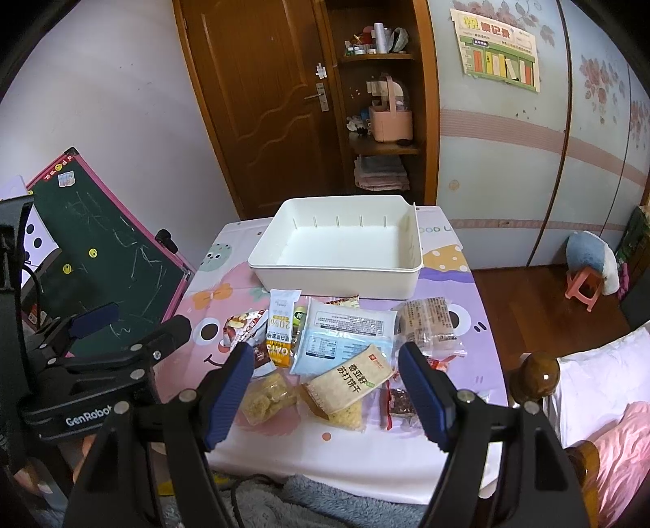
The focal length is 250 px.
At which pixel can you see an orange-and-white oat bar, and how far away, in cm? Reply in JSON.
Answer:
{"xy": [280, 329], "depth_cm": 37.5}

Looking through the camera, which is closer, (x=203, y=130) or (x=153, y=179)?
(x=153, y=179)

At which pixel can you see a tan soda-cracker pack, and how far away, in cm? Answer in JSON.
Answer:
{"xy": [352, 382], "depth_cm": 30.9}

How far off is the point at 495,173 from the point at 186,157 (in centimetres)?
162.9

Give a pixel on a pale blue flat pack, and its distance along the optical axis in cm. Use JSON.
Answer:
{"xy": [345, 333], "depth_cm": 37.2}

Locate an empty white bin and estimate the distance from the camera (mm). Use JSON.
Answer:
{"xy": [337, 248], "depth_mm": 573}

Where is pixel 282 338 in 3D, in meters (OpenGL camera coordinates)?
(-0.068, -0.091, -0.372)

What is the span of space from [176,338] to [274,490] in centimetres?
27.1

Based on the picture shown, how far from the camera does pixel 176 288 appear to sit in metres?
0.764

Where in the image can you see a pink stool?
(583, 288)

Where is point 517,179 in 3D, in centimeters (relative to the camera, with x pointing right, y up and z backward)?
(90.2, 47.2, -84.0)

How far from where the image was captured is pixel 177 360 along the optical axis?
42.0 cm

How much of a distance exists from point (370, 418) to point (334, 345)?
0.404ft

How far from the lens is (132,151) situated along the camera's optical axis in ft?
2.496

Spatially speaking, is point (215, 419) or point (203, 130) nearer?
point (215, 419)

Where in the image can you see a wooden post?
[536,374]

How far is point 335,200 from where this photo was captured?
57.4 centimetres

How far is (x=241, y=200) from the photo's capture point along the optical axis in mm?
1762

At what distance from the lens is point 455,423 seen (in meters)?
0.067

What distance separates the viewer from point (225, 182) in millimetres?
1623

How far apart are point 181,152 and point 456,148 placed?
4.625ft

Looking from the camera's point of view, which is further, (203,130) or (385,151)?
(203,130)

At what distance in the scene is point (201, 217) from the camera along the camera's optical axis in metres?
1.365
